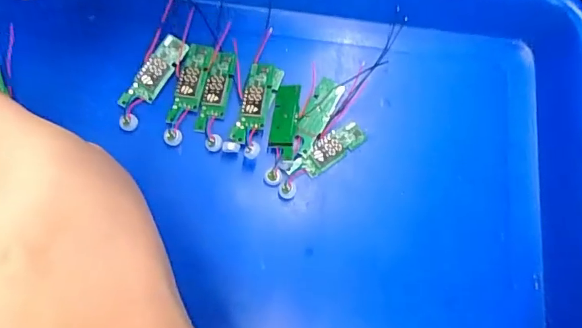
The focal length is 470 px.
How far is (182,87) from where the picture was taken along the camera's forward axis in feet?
0.742

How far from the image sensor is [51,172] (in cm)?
13.9

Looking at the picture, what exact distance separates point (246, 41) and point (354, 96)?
0.204ft

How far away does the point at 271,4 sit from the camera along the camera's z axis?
245 mm

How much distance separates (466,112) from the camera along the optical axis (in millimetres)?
244

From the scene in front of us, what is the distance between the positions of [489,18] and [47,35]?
222mm

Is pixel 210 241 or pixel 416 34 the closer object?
pixel 210 241

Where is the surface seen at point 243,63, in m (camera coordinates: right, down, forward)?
(-0.024, -0.050, 0.236)

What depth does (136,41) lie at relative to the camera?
0.817 ft

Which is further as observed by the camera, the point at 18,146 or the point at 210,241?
the point at 210,241

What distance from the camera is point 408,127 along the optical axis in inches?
9.42

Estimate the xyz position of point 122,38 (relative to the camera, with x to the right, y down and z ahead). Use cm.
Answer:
(-8.8, -6.5, 24.8)

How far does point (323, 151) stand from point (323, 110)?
0.022 m

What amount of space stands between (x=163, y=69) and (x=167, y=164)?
0.151 feet

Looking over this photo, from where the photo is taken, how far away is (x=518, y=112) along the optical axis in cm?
24.4

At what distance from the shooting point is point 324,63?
0.242m

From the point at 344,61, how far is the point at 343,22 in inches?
0.84

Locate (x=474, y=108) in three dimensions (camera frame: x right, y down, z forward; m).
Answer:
(0.095, -0.029, 0.245)

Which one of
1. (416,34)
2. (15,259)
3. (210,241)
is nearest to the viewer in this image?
(15,259)

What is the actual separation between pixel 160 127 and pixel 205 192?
0.123 feet

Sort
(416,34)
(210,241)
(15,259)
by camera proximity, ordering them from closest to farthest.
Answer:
(15,259) < (210,241) < (416,34)

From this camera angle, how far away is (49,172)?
0.139 meters

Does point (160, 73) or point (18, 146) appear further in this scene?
point (160, 73)
